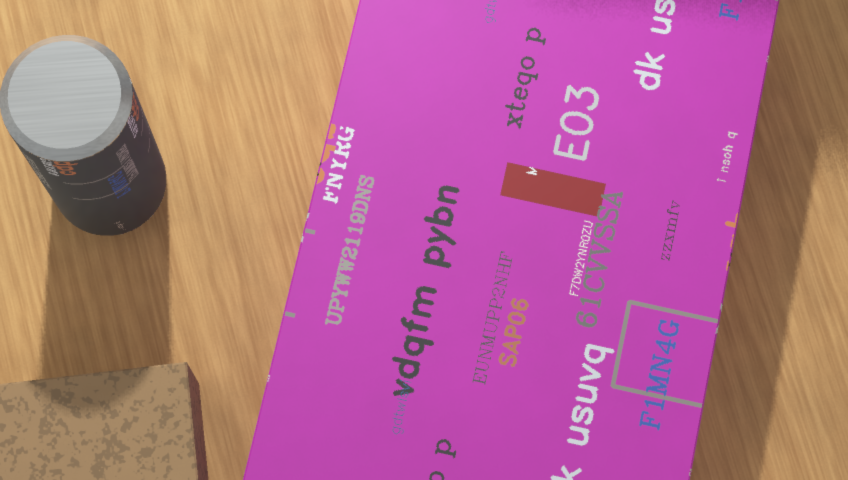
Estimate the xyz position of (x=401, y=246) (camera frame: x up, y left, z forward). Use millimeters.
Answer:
(-3, 10, 824)

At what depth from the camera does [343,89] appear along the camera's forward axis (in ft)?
2.76

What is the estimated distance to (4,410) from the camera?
0.80 metres

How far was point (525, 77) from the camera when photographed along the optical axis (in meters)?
0.84

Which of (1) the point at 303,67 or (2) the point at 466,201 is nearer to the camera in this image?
(2) the point at 466,201

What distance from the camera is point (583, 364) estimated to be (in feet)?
2.67

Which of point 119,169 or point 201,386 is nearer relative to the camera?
point 119,169

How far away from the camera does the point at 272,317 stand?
2.862 ft

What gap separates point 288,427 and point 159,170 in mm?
136

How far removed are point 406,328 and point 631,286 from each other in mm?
99

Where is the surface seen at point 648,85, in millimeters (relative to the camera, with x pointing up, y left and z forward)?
(69, -100, 844)

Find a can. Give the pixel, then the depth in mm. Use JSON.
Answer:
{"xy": [84, 133], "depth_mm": 752}

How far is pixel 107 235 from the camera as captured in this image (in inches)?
34.42

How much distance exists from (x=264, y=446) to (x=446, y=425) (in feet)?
0.26

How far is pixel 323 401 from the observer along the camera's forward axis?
807mm

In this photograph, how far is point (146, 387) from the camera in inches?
31.66

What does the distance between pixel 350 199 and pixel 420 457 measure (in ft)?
0.38

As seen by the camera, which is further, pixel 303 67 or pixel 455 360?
pixel 303 67
